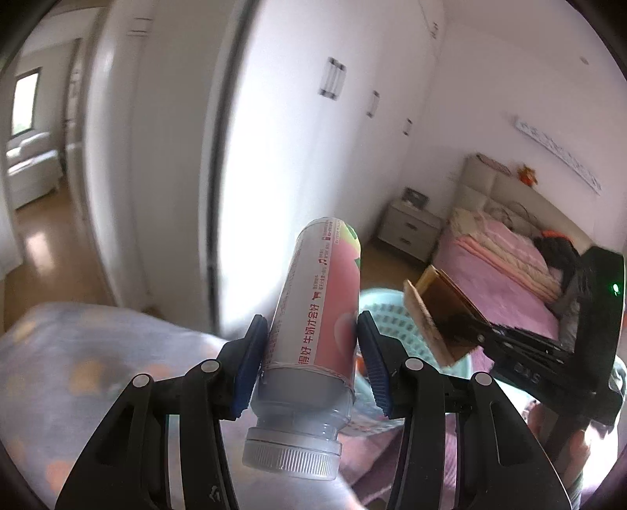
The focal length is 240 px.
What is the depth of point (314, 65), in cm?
46.8
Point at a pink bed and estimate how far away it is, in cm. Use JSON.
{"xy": [506, 267], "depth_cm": 114.6}
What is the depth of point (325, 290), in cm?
11.8
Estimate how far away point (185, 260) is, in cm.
61.2
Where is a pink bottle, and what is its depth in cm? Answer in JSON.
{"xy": [318, 314], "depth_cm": 10.8}
